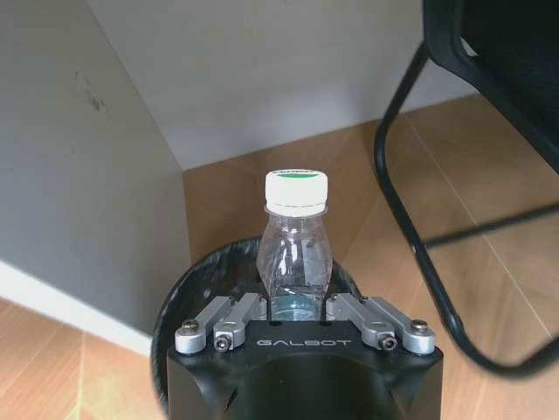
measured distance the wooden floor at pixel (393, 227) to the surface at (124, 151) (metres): 0.523
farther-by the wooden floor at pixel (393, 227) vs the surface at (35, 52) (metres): 0.362
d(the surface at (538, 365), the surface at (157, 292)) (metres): 0.496
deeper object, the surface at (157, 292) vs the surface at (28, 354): surface at (28, 354)
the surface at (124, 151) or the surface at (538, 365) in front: surface at (538, 365)
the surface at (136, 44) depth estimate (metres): 0.586
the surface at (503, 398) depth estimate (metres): 0.509
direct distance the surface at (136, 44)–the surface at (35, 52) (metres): 0.274
